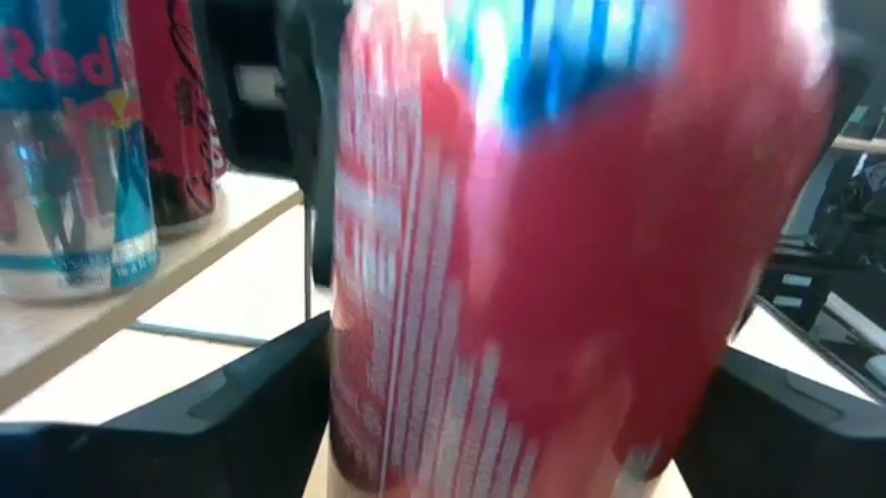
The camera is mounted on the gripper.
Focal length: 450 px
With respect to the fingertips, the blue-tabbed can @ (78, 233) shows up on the left side of the frame.
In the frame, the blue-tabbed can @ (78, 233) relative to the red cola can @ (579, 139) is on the left.
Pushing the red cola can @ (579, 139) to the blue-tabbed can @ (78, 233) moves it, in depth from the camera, farther
